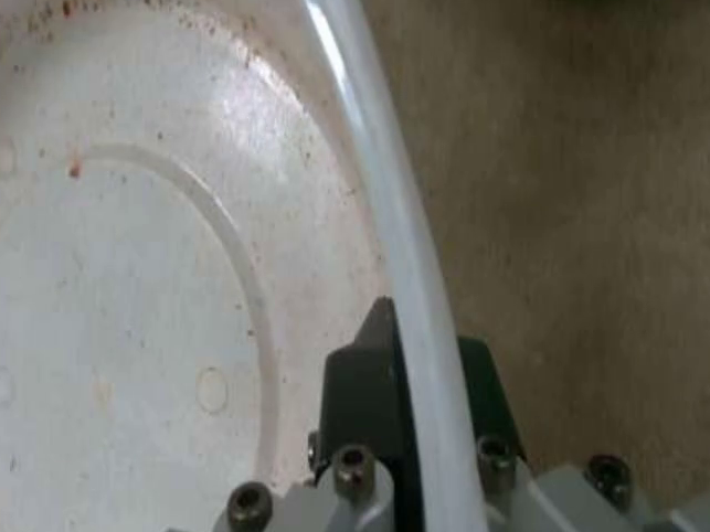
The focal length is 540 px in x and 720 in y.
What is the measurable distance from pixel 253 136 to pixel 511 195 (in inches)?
24.09

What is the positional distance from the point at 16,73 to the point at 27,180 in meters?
0.03

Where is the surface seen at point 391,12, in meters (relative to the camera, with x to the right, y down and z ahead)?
(0.052, -0.266, 0.770)

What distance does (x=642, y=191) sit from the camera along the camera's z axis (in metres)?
0.67

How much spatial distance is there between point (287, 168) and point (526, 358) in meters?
0.64

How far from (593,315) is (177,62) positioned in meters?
0.65

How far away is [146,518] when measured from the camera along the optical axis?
17.6cm

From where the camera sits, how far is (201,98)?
17.5 cm

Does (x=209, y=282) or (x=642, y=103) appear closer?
(x=209, y=282)

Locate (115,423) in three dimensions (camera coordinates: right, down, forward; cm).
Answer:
(-8.0, 4.0, 17.9)

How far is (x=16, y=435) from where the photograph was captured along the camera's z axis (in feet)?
0.60

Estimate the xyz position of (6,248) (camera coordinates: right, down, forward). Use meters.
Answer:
(-0.122, -0.004, 0.188)

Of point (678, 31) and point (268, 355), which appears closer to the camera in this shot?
point (268, 355)

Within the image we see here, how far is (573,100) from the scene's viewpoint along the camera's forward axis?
2.277 feet

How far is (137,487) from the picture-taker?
177 millimetres

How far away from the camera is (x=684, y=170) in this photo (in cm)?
65.4

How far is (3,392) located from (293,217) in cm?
11.2

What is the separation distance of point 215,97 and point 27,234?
0.255ft

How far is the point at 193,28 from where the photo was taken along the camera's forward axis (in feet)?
0.57

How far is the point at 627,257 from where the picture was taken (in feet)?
2.25

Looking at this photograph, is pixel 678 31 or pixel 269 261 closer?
pixel 269 261
